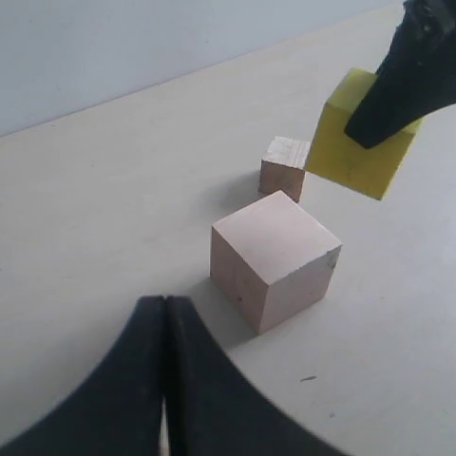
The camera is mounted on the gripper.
For the small cube at (275, 256), is its width over 5 cm? (Y/N)
=> Y
What's the depth to the small cube at (275, 256) in cm?
=> 38.7 cm from the camera.
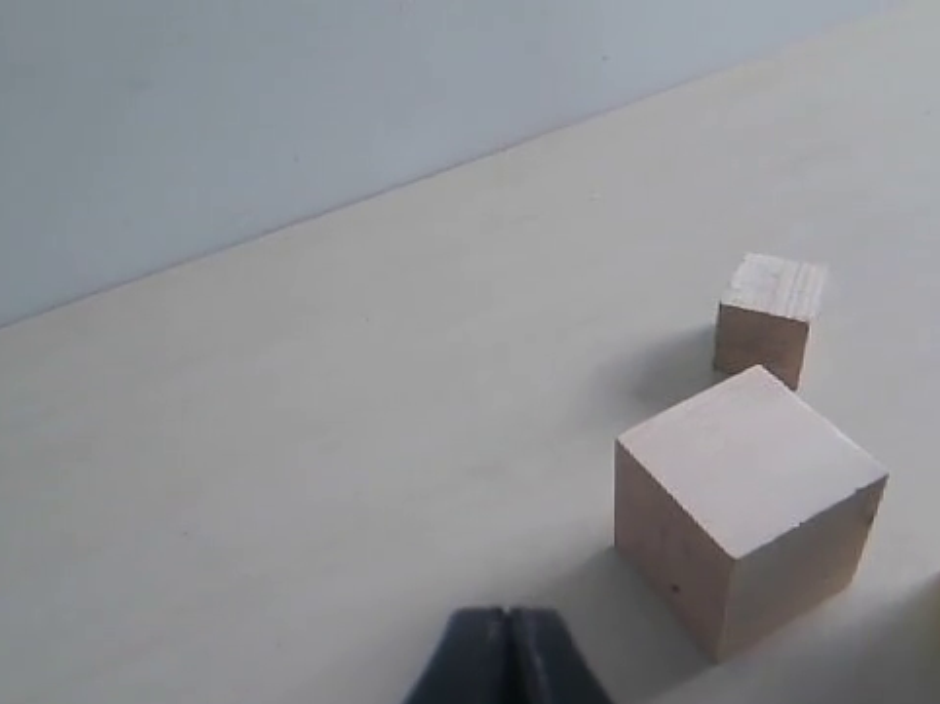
What's the depth to the small cube at (745, 498) in cm?
=> 38.6 cm from the camera.
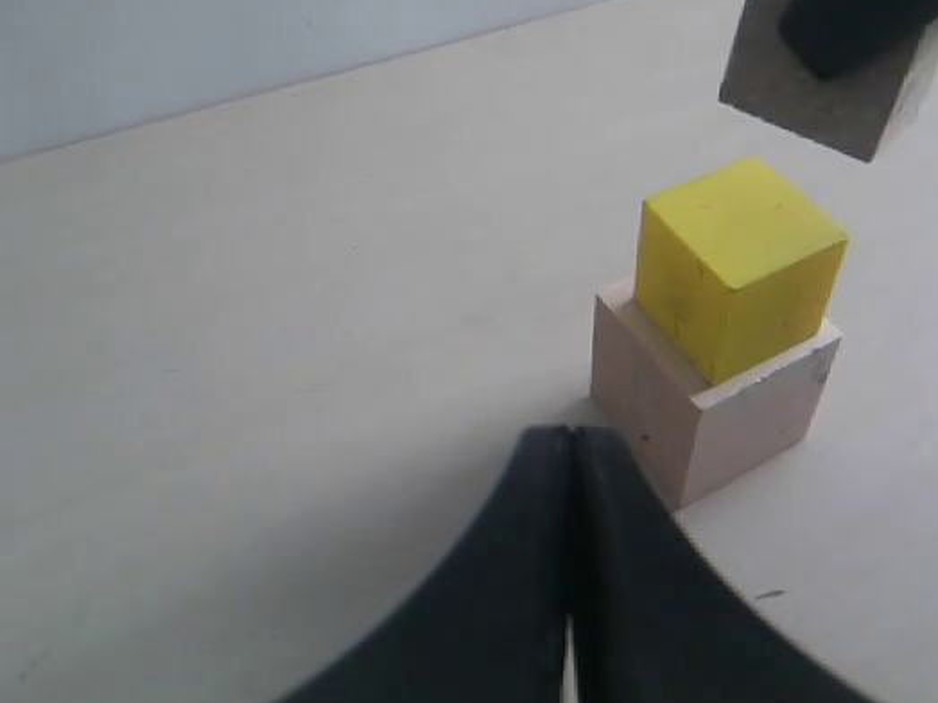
What's the depth to the yellow cube at (739, 257) in cm?
=> 33.6 cm from the camera.
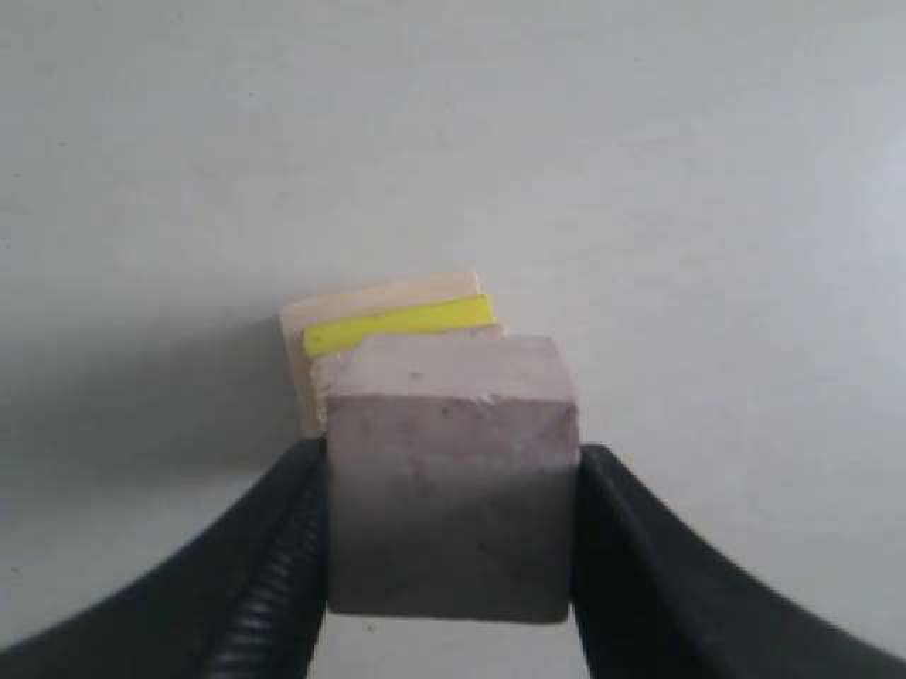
What's the depth to the smallest whitish cube at (455, 430) in cm?
=> 10.5 cm from the camera.
